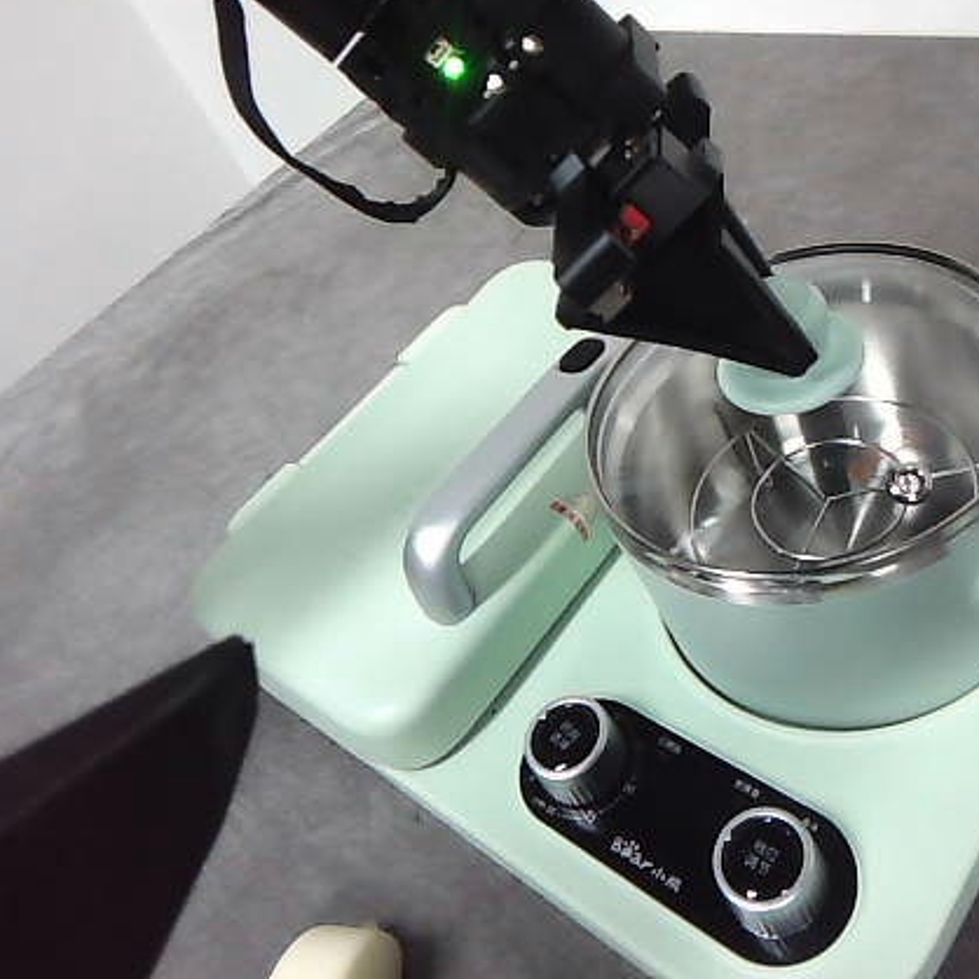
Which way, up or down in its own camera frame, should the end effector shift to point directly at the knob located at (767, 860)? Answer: Down
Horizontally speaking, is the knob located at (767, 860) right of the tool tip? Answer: Yes
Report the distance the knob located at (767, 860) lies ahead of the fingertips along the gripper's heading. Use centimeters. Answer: Approx. 15.0 centimeters
